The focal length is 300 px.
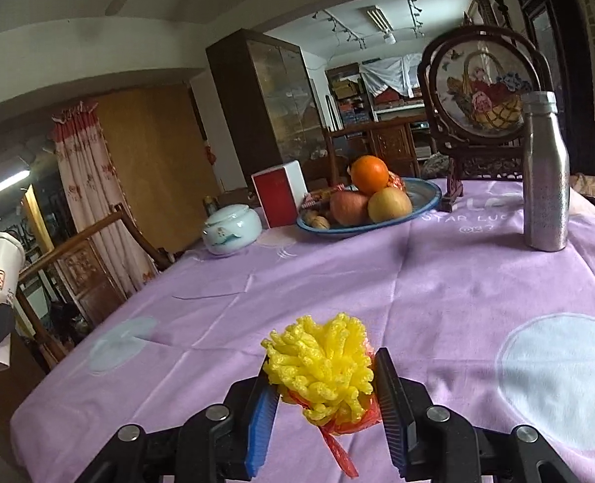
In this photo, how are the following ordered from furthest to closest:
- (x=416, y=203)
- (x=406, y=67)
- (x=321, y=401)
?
1. (x=406, y=67)
2. (x=416, y=203)
3. (x=321, y=401)

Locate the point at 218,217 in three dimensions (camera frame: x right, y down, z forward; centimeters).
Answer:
(-17.1, -5.4, 64.3)

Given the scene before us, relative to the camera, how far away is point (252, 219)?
2.174ft

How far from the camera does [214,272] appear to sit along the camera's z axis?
565 millimetres

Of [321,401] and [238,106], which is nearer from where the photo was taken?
[321,401]

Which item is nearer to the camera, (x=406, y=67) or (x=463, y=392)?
(x=463, y=392)

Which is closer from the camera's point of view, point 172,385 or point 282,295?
point 172,385

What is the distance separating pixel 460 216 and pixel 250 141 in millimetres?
2287

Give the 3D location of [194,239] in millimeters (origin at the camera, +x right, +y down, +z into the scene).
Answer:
(-866, -36, 2463)

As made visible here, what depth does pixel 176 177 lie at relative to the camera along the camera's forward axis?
2.340m

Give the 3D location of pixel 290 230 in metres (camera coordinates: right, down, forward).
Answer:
(-0.015, -0.025, 0.665)

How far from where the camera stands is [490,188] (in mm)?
565

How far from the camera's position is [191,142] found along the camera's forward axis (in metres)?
2.508

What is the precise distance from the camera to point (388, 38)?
11.706 ft

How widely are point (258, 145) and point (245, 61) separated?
770mm

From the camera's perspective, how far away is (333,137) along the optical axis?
4.148ft

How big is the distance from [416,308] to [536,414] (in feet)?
0.568

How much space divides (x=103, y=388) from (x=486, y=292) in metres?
0.487

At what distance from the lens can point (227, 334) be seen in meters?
0.357

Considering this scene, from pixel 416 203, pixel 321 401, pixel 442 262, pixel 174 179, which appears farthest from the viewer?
pixel 174 179

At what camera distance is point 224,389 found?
26.7 centimetres

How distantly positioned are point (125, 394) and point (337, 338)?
0.325 meters

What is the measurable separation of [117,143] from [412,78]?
407.0cm
